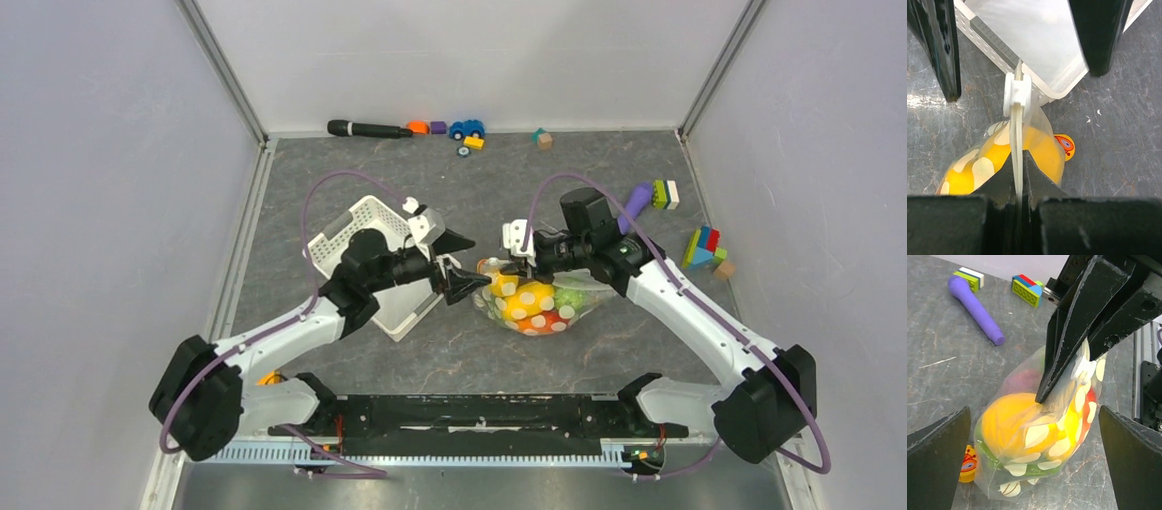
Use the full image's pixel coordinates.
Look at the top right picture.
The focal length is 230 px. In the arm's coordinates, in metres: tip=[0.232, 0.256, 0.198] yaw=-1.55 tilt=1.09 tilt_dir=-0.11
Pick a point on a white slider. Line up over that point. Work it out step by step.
White slider: at (1017, 93)
Spot straight below the gripper: (990, 164)
Offset right in the picture ≈ -0.015 m, after correcting for the viewing angle (in raw pixels, the point is right of the landing spot)
Offset up in the picture ≈ 0.020 m
Picture right, in the arm's axes = (cos(yaw), sin(yaw)) = (cos(-1.55), sin(-1.55)) = (0.021, -1.000)
Picture up, in the arm's axes = (-sin(yaw), cos(yaw)) = (1.000, 0.021)
Move = offset right × picture right + offset up × picture up = -0.015 × (0.021, -1.000) + 0.020 × (1.000, 0.021) = (0.020, 0.015) m
New position = tip + move = (0.232, 0.256) + (0.020, 0.015) = (0.252, 0.271) m
Distance to move = √(0.020² + 0.015²) = 0.025 m
Lined up already (within 0.02 m)? 0.025 ≥ 0.02, so no
